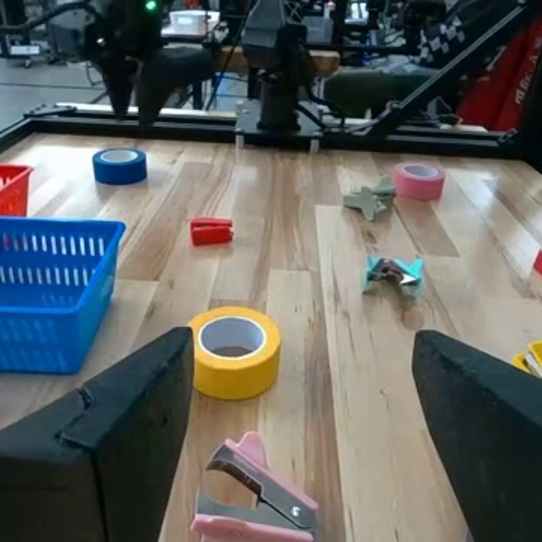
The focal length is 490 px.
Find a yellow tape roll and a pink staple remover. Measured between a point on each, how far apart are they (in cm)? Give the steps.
Yellow tape roll: at (234, 331), depth ≈ 32.0 cm
Pink staple remover: at (280, 520), depth ≈ 22.0 cm
Offset in the image plane ≈ 7.9 cm
Depth offset = 32.0 - 22.0 = 10.0 cm
Straight-line distance = √(offset in the image plane² + depth offset²) = √(7.9² + 10.0²) = 12.7 cm
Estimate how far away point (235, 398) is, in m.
0.29
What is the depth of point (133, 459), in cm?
7.0
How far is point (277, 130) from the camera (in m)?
0.71
